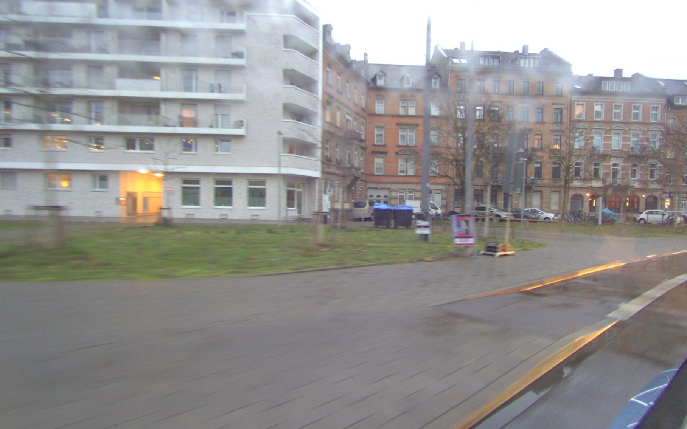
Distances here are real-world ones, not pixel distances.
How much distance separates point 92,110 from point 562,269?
11892 millimetres

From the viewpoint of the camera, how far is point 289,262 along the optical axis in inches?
334

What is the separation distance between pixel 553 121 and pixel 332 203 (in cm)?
3175

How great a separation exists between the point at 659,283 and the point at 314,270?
742 cm

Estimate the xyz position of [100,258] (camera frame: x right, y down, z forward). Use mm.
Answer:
(-5418, 952, 8357)

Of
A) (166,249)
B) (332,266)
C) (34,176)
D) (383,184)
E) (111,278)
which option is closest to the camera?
(111,278)

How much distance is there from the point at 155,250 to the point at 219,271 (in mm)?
4136

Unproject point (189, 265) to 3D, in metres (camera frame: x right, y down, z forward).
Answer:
(-3.29, 1.05, 8.02)

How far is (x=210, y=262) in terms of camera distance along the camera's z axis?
864 centimetres

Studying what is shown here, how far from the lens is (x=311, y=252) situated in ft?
32.5

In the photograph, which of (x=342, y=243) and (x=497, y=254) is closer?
(x=497, y=254)

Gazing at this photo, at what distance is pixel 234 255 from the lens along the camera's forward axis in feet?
31.5

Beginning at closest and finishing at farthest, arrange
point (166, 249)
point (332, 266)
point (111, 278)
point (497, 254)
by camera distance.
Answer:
point (111, 278) < point (332, 266) < point (166, 249) < point (497, 254)

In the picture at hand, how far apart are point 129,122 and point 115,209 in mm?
7107

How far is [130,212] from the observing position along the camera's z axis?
32920 millimetres

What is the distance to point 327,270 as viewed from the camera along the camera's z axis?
7634 millimetres

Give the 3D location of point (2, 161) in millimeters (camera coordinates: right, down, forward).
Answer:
(-27640, -4109, 30286)

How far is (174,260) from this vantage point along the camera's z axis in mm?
8700

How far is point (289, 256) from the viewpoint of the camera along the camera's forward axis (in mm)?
9484

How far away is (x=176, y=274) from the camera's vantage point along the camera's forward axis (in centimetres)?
685

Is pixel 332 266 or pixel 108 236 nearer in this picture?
pixel 332 266

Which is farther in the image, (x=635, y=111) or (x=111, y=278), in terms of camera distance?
(x=635, y=111)

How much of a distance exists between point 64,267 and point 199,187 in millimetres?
25269
